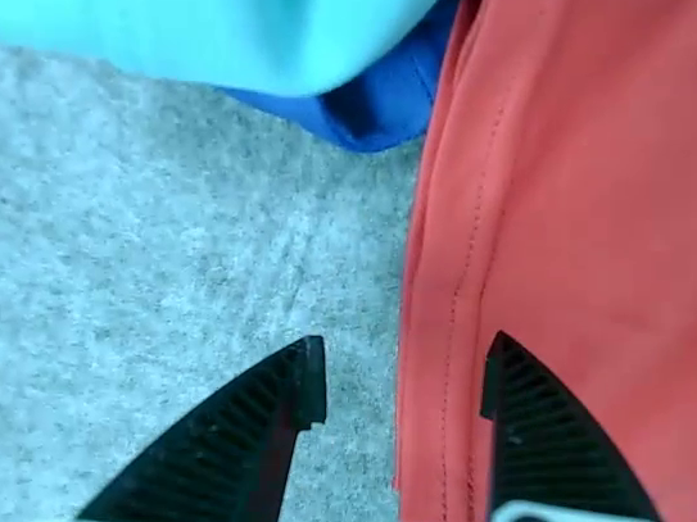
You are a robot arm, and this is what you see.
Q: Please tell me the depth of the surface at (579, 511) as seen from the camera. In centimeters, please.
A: 7.9 centimeters
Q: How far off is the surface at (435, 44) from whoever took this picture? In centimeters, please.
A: 11.9 centimeters
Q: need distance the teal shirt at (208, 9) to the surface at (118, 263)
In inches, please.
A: 3.3 inches
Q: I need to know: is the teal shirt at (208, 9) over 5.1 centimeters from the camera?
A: yep
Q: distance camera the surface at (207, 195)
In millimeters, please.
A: 138 millimeters
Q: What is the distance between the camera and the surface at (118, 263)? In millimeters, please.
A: 143 millimeters
